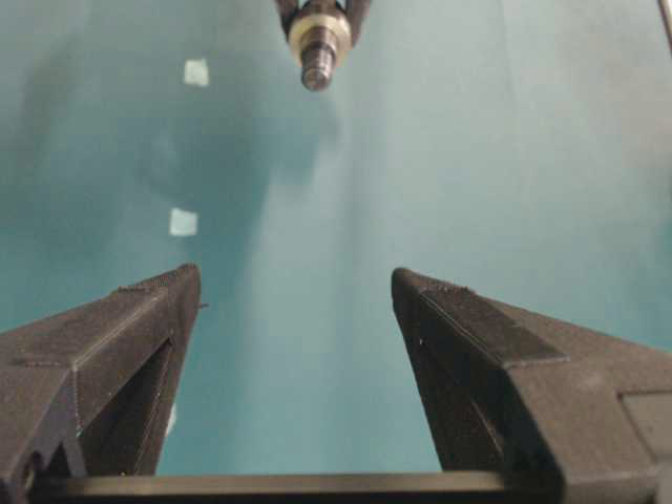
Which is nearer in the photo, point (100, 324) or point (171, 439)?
point (100, 324)

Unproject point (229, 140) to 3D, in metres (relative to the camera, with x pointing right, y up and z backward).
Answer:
(-0.050, 0.057, -0.353)

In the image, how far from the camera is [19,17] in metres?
0.359

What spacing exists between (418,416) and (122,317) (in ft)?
0.744

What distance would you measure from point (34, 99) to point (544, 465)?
1.090 feet

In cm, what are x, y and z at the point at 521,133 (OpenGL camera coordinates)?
(11.8, 6.8, -40.0)

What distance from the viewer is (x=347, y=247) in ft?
1.115

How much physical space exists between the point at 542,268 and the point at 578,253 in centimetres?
2.6

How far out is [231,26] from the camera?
38.7cm

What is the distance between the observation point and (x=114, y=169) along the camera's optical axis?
1.085 ft

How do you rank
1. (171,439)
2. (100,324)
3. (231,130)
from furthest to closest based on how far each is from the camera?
(231,130) > (171,439) > (100,324)

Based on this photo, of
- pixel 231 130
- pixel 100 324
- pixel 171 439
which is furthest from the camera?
pixel 231 130

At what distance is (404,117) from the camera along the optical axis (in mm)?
386

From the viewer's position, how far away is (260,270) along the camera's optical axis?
1.059 ft

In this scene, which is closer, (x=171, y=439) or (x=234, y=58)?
(x=171, y=439)

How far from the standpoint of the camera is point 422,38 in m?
0.417

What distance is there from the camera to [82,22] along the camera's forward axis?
365 mm

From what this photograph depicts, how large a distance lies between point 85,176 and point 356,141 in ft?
0.472

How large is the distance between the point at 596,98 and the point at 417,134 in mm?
134

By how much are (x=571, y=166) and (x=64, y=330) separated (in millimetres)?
358

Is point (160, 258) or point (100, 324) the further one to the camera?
point (160, 258)

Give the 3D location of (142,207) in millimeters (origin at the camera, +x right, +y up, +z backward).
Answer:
(-88, 20, -325)

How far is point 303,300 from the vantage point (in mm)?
321
